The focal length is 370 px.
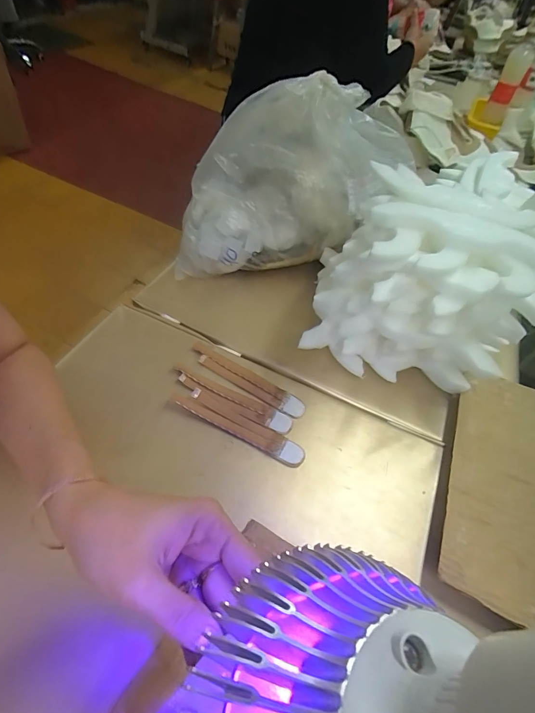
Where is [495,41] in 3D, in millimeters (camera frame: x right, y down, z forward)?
(799, -1102, 1309)

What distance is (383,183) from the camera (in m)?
0.465

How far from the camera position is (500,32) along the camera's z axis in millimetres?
1273

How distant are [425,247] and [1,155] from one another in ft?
7.064

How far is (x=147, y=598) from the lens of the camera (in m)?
0.186

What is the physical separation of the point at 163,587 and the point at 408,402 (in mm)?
369

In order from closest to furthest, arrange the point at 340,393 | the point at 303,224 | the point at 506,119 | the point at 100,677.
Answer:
the point at 100,677
the point at 340,393
the point at 303,224
the point at 506,119

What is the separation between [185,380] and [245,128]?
33.4 cm

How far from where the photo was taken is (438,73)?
1202 millimetres

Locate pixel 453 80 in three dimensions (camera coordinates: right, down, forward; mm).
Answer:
(608, -904, 1226)

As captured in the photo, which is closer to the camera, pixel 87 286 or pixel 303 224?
pixel 303 224

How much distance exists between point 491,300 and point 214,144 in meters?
0.379

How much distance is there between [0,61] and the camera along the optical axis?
1.658 meters

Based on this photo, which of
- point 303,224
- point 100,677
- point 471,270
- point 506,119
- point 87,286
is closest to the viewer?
point 100,677

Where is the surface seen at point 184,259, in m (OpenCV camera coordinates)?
(-0.121, -0.142, 0.546)

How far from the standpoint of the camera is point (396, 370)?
47.5 centimetres

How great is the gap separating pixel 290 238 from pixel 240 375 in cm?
21.8

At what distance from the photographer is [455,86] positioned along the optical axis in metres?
1.197

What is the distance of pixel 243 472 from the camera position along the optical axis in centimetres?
38.9

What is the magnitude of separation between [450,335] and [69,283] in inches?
62.14

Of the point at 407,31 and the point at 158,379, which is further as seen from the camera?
the point at 407,31

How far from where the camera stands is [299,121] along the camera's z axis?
1.490 feet

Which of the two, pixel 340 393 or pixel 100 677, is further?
pixel 340 393
